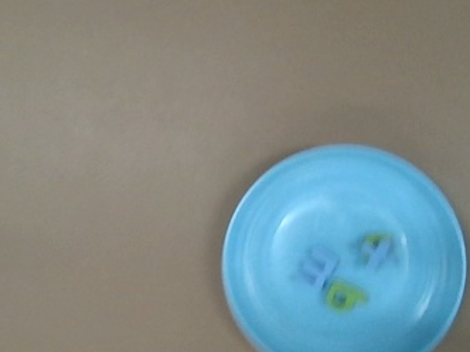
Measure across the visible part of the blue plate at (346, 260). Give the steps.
Actual size ~ 19.9 cm
Edges: (222, 263), (465, 263)
Size in the image = 465 - 222 = 243 px
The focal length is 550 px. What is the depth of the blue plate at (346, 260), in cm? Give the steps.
Depth = focal length * actual size / size in the image = 550 * 19.9 / 243 = 45.0 cm
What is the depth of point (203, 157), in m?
0.50
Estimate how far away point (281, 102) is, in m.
0.49
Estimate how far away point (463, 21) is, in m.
0.47
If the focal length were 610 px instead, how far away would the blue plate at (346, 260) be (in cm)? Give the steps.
Depth = focal length * actual size / size in the image = 610 * 19.9 / 243 = 50.0 cm
